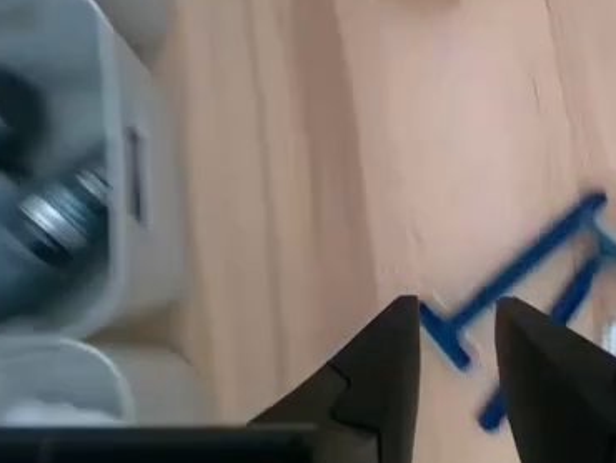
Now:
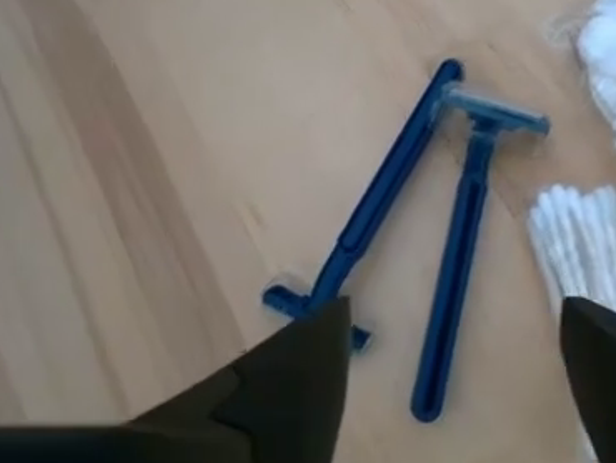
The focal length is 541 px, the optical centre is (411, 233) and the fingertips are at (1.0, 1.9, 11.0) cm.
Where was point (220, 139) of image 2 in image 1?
[411, 167]
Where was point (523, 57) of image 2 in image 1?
out of view
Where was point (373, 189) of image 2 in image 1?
[510, 257]
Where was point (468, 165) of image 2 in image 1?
[581, 275]
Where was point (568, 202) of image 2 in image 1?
out of view
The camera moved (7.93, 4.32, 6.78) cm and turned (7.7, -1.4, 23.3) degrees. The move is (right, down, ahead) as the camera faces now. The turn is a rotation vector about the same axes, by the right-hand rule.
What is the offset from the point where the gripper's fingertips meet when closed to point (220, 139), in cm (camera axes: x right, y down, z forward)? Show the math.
Same point in image 1: (411, 167)
Lens distortion: small
Corrected for the turn = (411, 167) rotated by (-7.7, 1.4, -23.3) degrees = (412, 241)
Parallax in x = 412 - 220 = 192 px
Pixels from centre = 412 - 411 = 1 px
Depth = (focal length * move right - pixels from centre * move ahead) / parallax = (541 * 7.93 - 1 * 6.78) / 192 = (4290.13 - 6.78) / 192 = 4283.35 / 192 = 22.3 cm
Right of the camera = (x - centre x) * depth / focal length = (220 - 411) * 22.3 / 541 = -7.9 cm
Down from the camera = (y - centre y) * depth / focal length = (139 - 233) * 22.3 / 541 = -3.9 cm
From the fingertips = (right, down, depth) - fingertips = (-7.9, -3.9, 22.3) - (1.0, 1.9, 11.0) = (-8.9, -5.8, 11.3) cm
Between the fingers? no
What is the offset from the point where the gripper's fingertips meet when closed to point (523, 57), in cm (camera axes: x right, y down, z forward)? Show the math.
Same point in image 1: out of view, so can't triangulate
Depth by eye: about 21.2 cm
Right of the camera = (x - centre x) * depth / focal length = (523 - 411) * 21.2 / 541 = 4.4 cm
Down from the camera = (y - centre y) * depth / focal length = (57 - 233) * 21.2 / 541 = -6.9 cm
From the fingertips = (right, down, depth) - fingertips = (4.4, -6.9, 21.2) - (1.0, 1.9, 11.0) = (3.4, -8.8, 10.2) cm
Between the fingers? no
